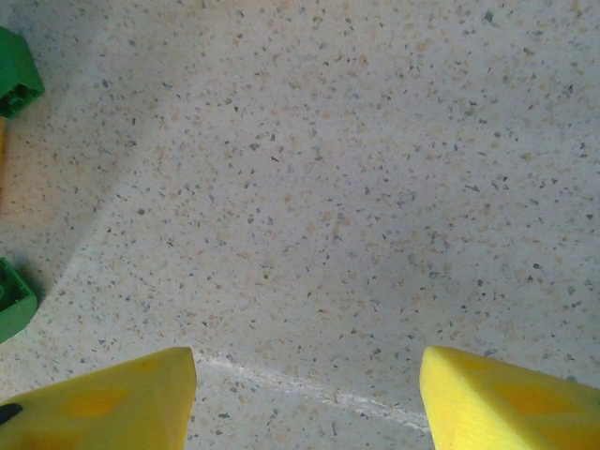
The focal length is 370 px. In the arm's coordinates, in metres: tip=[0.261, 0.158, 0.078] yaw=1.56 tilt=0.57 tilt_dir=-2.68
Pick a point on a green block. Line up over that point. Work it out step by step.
Green block: at (22, 86)
Spot straight below the gripper: (350, 314)
Error right in the image ≈ -0.186 m
Error up in the image ≈ 0.122 m
Image right, in the arm's axes = (cos(yaw), sin(yaw)) = (cos(1.56), sin(1.56)) = (0.011, 1.000)
Image up, in the arm's axes = (-sin(yaw), cos(yaw)) = (-1.000, 0.011)
Move = error right × image right + error up × image up = -0.186 × (0.011, 1.000) + 0.122 × (-1.000, 0.011) = (-0.124, -0.185) m
New position = tip + move = (0.261, 0.158) + (-0.124, -0.185) = (0.137, -0.027) m
Length of the move = √((-0.124)² + (-0.185)²) = 0.223 m
Already lined up (within 0.02 m)? 0.223 ≥ 0.02, so no
